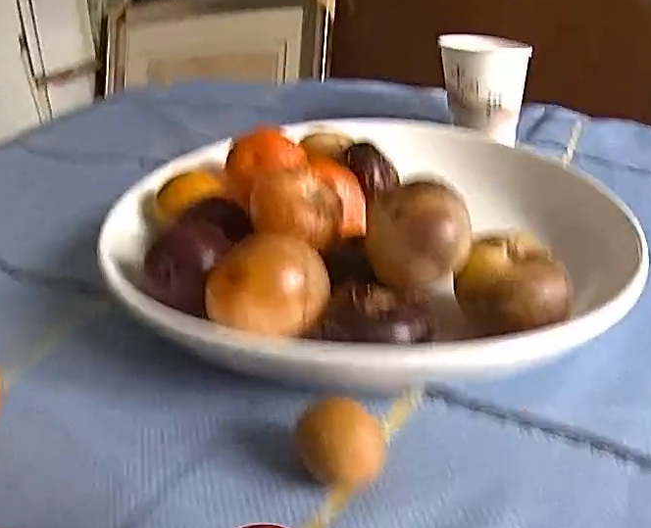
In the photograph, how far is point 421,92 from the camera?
61.0 centimetres

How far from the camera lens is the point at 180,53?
1471 mm

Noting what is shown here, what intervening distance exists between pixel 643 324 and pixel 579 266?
0.135 ft

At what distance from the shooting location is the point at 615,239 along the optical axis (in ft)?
0.882

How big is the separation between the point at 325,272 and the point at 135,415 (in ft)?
0.296

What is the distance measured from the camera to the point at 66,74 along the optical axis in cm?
153.7

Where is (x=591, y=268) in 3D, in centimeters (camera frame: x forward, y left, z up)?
(26.7, -12.5, 0.4)

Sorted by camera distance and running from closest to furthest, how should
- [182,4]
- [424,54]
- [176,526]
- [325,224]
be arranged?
[176,526] → [325,224] → [424,54] → [182,4]

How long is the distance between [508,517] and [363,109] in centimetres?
46.4

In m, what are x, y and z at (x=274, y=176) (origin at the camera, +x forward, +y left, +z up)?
(0.244, 0.020, 0.036)

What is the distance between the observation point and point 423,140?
1.265 feet

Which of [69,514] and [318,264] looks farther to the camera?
[318,264]

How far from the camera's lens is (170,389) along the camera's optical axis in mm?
224

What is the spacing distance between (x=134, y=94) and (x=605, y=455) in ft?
2.220

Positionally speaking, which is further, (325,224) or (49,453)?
(325,224)

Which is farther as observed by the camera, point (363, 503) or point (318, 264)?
point (318, 264)

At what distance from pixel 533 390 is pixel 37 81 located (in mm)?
1599

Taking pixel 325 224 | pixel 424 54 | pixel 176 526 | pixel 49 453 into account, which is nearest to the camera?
pixel 176 526

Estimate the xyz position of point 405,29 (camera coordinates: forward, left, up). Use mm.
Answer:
(1283, -182, 536)

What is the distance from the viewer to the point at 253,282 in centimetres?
20.7

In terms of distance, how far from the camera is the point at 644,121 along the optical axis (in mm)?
1109

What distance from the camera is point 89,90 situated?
1.620m
